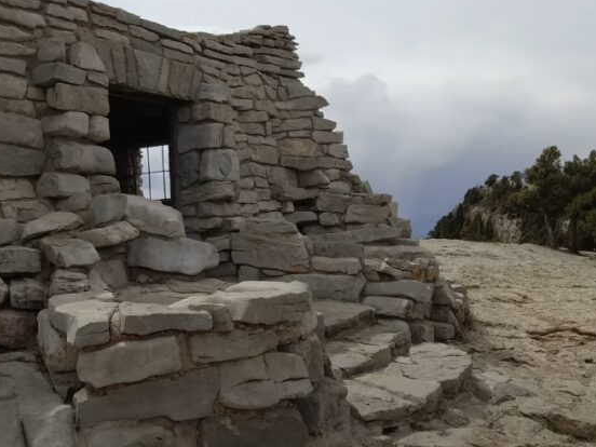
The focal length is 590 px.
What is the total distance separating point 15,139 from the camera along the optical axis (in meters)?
4.88

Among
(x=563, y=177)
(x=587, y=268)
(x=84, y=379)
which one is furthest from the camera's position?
(x=563, y=177)

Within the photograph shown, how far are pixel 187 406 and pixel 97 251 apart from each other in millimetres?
2088

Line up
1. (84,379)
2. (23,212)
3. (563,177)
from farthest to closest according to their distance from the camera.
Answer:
(563,177), (23,212), (84,379)

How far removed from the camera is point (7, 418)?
291cm

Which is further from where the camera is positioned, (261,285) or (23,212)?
(23,212)

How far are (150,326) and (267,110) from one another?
4985mm

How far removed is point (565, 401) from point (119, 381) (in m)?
3.19

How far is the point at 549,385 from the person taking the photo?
15.5 feet

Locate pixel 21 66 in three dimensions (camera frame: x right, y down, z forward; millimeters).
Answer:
(-2383, -1351, 4998)

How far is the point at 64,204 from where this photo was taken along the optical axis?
16.4ft

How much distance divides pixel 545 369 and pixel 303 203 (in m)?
3.66

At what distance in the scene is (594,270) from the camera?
14139mm

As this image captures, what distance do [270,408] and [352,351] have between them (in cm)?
160

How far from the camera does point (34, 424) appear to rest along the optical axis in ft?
9.35

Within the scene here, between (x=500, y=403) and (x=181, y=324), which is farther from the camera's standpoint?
(x=500, y=403)

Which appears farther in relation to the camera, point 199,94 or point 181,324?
point 199,94

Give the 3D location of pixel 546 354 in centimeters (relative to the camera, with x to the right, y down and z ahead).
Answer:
(234, 124, 564)

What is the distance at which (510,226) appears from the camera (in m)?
26.9

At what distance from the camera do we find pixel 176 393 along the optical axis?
9.80 feet

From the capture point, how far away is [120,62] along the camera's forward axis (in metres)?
5.78

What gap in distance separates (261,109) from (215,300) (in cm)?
458

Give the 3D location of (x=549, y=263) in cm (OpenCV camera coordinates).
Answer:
(583, 94, 1390)
